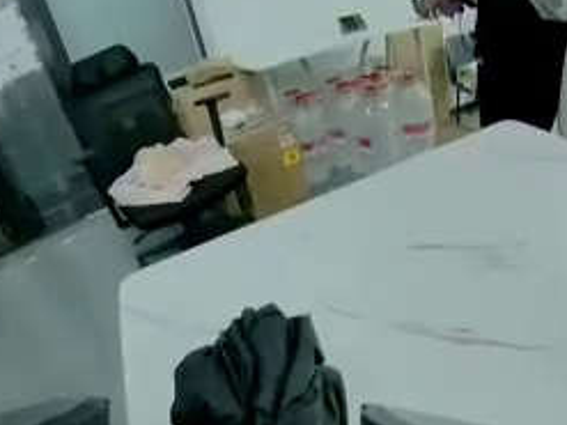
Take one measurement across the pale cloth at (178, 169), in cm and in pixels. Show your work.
Actual span ≈ 51.2 cm
Edge pixels: (110, 188), (230, 156)
Span in the image = √((230 − 110)² + (188 − 156)²) = 124 px
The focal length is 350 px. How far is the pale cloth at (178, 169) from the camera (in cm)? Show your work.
Depth = focal length × actual span ÷ span in the image = 350 × 51.2 ÷ 124 = 144.5 cm
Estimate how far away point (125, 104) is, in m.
1.592
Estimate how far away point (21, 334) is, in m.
1.685
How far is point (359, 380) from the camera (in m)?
0.249
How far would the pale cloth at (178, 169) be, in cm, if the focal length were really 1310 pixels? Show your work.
Depth = focal length × actual span ÷ span in the image = 1310 × 51.2 ÷ 124 = 540.9 cm
